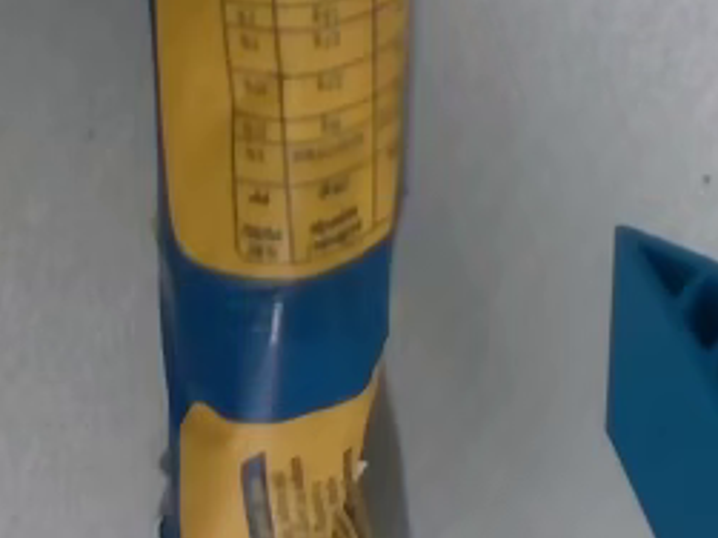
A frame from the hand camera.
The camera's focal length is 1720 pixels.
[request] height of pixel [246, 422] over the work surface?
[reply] 3.4 centimetres
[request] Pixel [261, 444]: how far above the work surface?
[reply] 3.4 centimetres
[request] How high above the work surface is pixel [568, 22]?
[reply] 0.0 centimetres
